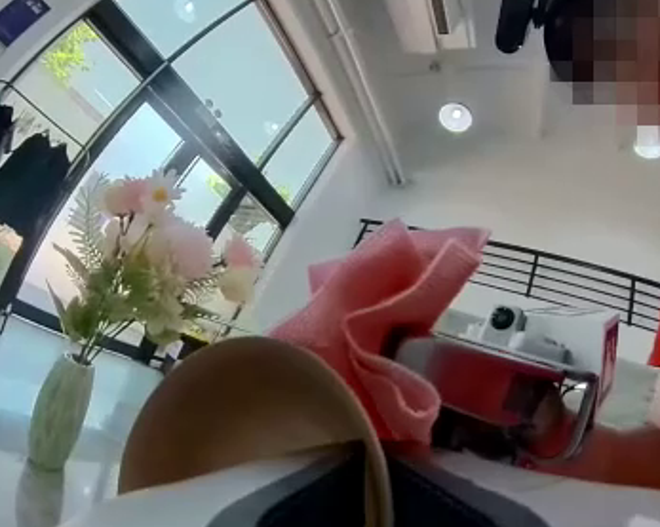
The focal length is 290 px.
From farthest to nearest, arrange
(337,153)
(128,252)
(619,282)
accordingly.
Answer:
(337,153) → (619,282) → (128,252)

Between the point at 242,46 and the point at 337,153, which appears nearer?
the point at 242,46

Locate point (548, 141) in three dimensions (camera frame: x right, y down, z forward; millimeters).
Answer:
(4021, -2454, 4398)

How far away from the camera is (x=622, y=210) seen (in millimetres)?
3257

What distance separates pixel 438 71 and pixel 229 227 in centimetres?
418.3

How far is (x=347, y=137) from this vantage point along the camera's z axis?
487.1cm

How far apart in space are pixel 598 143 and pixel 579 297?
3244 mm

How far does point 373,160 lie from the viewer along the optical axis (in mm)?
5279

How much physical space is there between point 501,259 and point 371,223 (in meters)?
2.375

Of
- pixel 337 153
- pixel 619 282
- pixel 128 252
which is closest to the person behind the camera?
pixel 128 252

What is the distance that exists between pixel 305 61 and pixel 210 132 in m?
1.914

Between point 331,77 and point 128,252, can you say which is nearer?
point 128,252

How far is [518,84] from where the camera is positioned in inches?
150.20

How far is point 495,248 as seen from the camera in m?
4.042

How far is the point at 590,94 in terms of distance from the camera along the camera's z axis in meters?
3.427

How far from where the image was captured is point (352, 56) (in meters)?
3.695

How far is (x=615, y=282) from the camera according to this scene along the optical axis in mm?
2919

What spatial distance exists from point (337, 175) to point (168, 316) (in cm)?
465.7

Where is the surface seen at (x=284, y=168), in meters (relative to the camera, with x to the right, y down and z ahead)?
(-0.683, -1.409, 4.239)

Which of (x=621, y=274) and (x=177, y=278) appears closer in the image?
(x=177, y=278)

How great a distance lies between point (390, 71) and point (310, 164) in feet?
7.371

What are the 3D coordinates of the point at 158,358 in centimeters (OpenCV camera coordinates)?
(-210.3, 109.3, 316.1)

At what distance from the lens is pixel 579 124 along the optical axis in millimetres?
3924
